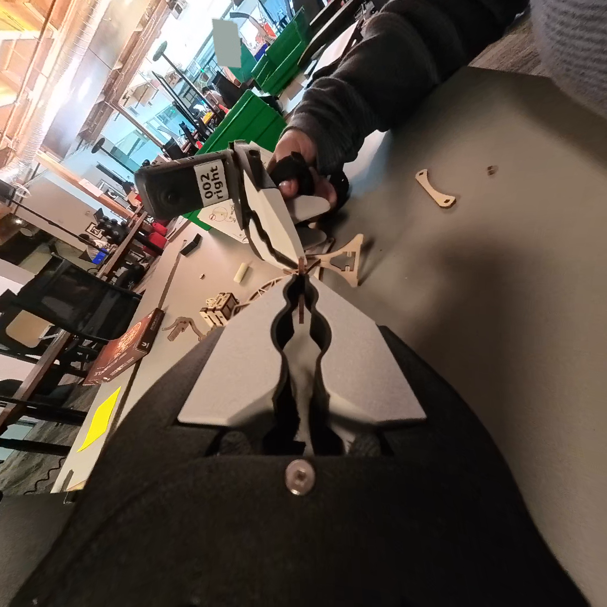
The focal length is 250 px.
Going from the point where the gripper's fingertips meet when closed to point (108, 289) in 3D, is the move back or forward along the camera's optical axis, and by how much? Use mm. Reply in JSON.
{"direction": "forward", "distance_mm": 1824}

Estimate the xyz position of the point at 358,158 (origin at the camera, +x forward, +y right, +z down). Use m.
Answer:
(0.304, 0.066, -0.173)

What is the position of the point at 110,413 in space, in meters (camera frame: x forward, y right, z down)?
(0.408, -0.310, 0.177)

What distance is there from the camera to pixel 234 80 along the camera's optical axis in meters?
3.607

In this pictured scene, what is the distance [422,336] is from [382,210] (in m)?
0.129

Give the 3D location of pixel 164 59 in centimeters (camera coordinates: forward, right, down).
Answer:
(477.9, -260.7, -457.1)

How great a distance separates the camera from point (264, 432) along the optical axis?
71 mm

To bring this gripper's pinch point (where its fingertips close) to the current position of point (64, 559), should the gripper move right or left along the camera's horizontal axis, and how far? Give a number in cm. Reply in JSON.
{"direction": "left", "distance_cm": 4.1}

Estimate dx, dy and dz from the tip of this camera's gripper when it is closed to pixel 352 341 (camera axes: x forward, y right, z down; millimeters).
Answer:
(-63, 17, 28)

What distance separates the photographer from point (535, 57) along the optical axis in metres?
1.148

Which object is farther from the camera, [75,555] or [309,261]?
[309,261]

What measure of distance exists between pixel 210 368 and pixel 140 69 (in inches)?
290.02

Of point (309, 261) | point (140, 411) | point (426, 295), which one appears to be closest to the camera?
point (140, 411)

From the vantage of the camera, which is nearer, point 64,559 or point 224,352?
point 64,559

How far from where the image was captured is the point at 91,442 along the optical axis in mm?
397

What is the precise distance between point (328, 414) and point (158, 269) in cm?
81.9

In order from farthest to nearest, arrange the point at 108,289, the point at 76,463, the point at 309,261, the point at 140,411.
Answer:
the point at 108,289, the point at 76,463, the point at 309,261, the point at 140,411

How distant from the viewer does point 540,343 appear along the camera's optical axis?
0.361 feet

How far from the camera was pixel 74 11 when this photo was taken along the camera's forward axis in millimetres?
3799

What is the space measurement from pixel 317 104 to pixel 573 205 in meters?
0.214

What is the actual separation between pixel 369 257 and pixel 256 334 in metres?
0.141

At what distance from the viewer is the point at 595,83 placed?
115 mm

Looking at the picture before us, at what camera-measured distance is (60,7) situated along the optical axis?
12.471ft

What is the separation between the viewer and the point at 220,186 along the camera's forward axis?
10.29 inches

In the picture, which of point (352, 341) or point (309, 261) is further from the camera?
point (309, 261)

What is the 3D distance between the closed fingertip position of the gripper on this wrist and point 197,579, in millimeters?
128

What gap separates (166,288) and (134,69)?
6910 mm
